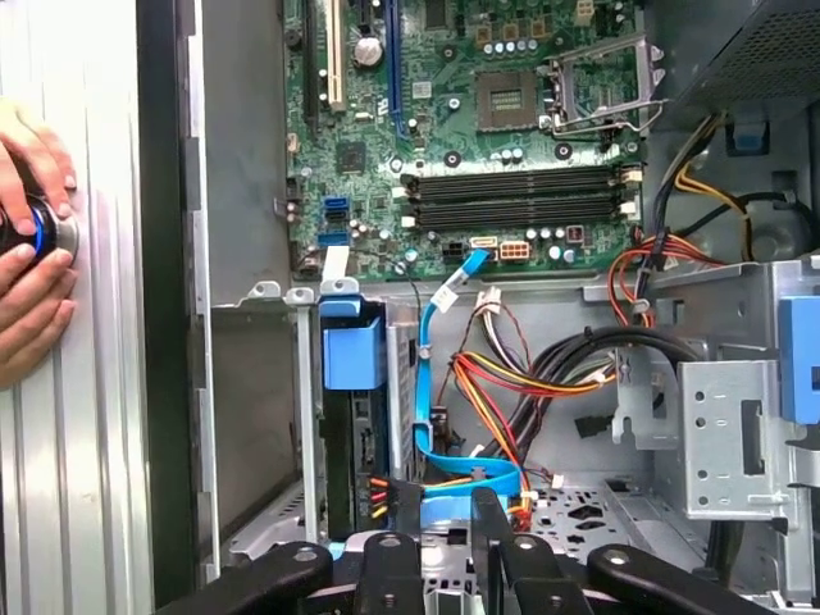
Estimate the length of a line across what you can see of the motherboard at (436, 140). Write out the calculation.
Real span: about 24.4 cm
Edge pixels: (287, 140), (641, 140)
Span in the image = 641 - 287 = 354 px
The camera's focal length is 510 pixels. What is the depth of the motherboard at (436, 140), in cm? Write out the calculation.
Distance = focal length * real span / span in the image = 510 * 24.4 / 354 = 35.2 cm
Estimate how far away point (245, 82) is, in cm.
31.6
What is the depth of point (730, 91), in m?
0.283
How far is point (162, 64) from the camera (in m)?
0.213
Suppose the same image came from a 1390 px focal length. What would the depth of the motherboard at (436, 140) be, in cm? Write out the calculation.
Distance = focal length * real span / span in the image = 1390 * 24.4 / 354 = 95.8 cm
